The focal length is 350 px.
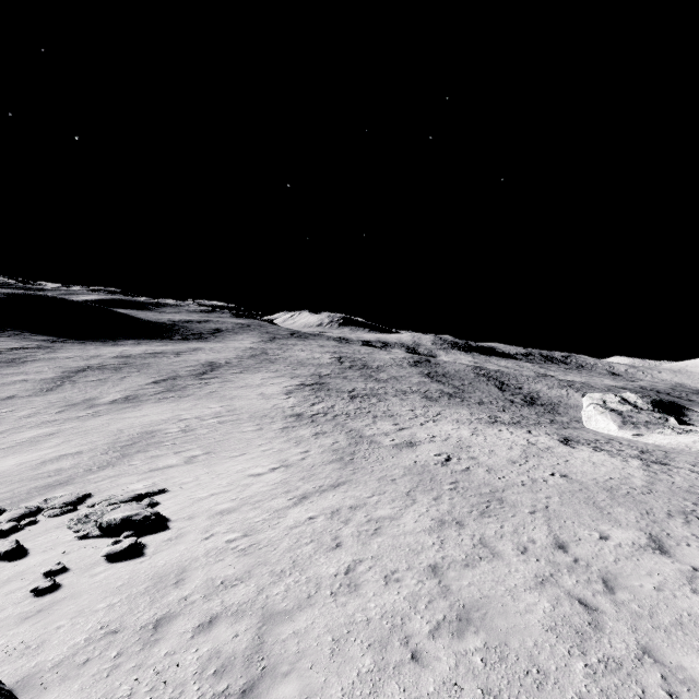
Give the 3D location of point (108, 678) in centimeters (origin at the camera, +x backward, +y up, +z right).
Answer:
(-599, -565, -413)

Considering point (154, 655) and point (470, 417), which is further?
point (470, 417)

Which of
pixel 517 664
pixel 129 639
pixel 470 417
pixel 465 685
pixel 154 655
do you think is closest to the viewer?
pixel 465 685

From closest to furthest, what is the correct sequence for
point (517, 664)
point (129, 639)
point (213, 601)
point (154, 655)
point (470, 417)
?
point (517, 664) < point (154, 655) < point (129, 639) < point (213, 601) < point (470, 417)

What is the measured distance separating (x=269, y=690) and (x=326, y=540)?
481 cm

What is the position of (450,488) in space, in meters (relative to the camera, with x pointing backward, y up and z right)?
(-14.81, -5.90, 4.28)

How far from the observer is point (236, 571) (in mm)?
8891

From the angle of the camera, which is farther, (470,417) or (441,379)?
(441,379)

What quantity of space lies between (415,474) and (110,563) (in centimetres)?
1212

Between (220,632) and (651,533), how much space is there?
12.8 meters

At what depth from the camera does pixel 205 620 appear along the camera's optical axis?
23.5 feet

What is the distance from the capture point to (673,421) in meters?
41.3

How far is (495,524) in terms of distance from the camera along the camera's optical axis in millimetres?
11359

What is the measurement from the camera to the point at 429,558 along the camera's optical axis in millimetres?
9242

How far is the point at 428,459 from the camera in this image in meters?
19.9

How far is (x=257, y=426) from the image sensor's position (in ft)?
97.9

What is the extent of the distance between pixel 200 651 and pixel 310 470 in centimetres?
1135

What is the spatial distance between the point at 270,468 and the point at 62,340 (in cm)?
8264

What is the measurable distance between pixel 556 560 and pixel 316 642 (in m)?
6.67

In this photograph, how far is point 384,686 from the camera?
5598 mm

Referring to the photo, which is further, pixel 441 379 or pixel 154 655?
pixel 441 379

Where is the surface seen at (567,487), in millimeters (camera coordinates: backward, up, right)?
(-15484, -6121, 9654)

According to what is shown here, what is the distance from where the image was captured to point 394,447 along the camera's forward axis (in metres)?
22.8
